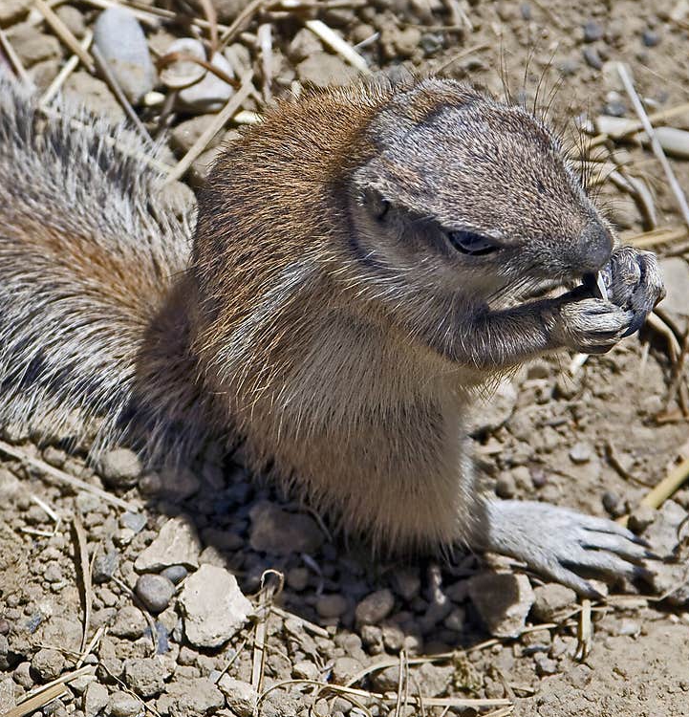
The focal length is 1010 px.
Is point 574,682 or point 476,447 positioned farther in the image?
point 476,447

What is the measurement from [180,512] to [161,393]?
444mm

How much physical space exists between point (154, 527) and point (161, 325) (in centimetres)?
72

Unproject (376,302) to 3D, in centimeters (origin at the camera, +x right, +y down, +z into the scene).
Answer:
(10, -17, 310)

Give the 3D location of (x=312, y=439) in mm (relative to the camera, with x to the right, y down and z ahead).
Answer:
(-106, 272, 3383)

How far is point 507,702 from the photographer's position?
343cm

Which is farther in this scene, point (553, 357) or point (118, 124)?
point (118, 124)

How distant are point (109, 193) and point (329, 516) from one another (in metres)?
1.45

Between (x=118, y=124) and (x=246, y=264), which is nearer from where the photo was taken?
(x=246, y=264)

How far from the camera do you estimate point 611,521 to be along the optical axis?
3945 mm

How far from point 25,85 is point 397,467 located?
2.24 m

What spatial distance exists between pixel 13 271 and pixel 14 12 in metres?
1.52

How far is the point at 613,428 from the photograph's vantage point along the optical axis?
164 inches

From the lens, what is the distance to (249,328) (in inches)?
126

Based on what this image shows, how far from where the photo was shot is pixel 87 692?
326 centimetres

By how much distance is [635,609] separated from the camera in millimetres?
3765

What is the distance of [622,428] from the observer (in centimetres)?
417

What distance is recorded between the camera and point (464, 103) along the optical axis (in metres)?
3.05

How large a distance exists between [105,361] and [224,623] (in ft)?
3.28

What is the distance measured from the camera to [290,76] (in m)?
4.53

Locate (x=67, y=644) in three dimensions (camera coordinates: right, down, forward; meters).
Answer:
(-0.92, 0.95, 3.34)
